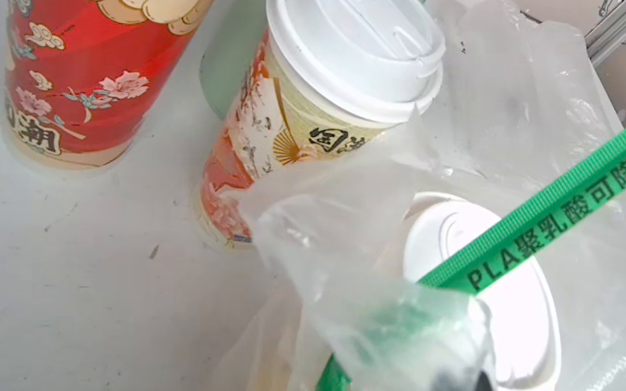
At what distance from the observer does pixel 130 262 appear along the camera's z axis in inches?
12.77

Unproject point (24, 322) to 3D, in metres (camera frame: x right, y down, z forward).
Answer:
(-0.127, 0.051, 0.294)

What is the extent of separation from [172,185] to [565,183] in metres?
0.285

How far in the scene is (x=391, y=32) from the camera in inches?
8.69

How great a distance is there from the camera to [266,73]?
23.5 centimetres

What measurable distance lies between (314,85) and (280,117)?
0.035 m

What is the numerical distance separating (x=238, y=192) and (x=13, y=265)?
0.106m

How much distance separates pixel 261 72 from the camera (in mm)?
240

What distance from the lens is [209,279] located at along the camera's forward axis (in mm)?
338

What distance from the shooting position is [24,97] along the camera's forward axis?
11.08 inches

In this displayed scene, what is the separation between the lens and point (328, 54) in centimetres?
20.6

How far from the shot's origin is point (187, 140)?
14.76 inches

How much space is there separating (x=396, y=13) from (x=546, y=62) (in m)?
0.425

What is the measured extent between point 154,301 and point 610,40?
849mm

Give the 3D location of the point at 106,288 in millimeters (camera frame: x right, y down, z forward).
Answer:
(-101, 42, 314)

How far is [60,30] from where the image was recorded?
234 millimetres

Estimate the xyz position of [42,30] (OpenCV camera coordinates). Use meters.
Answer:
(-0.107, -0.066, 0.239)

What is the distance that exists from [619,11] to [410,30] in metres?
0.781
